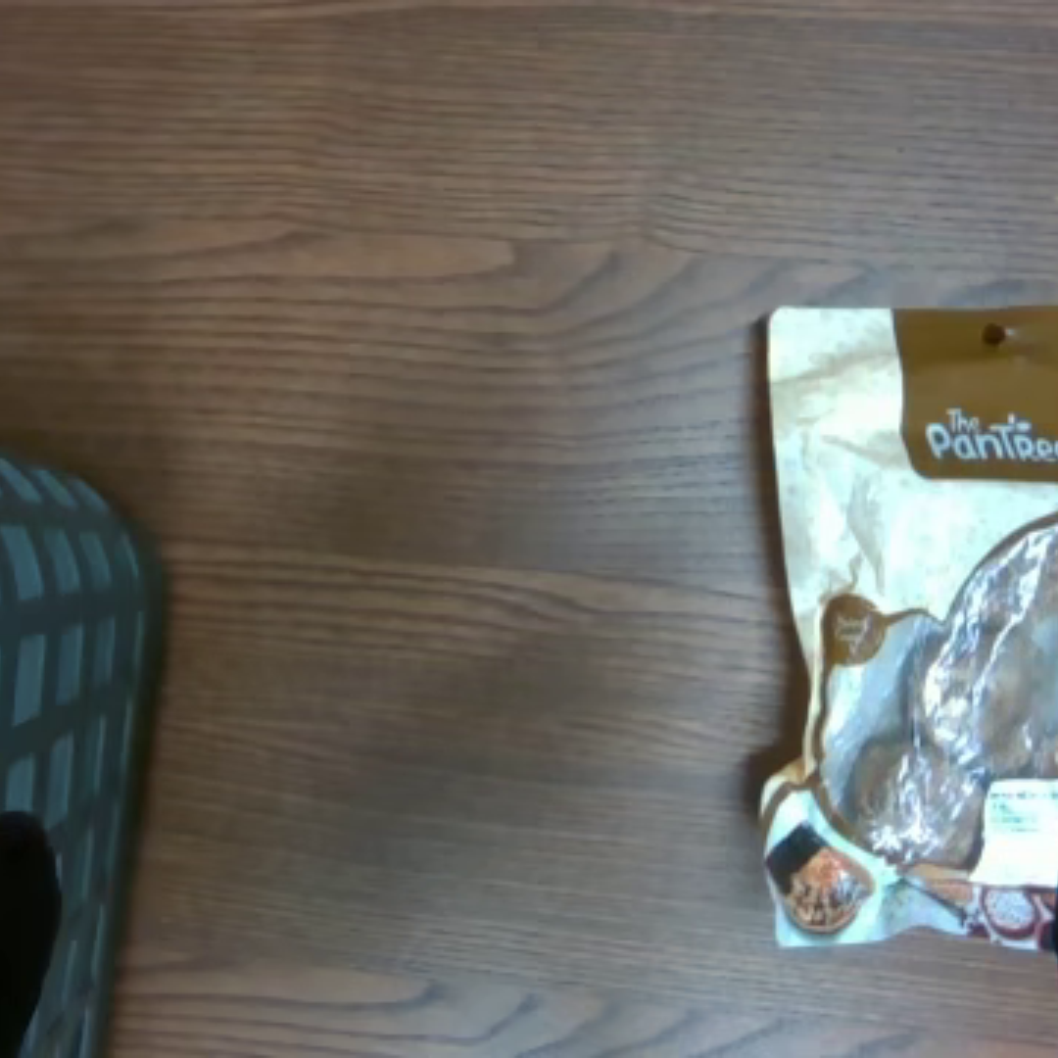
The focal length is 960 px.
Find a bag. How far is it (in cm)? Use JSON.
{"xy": [980, 427], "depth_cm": 32.2}
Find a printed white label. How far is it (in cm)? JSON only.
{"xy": [1038, 809], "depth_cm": 32.6}
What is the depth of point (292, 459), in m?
0.367
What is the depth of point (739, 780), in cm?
35.8
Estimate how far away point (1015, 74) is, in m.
0.344
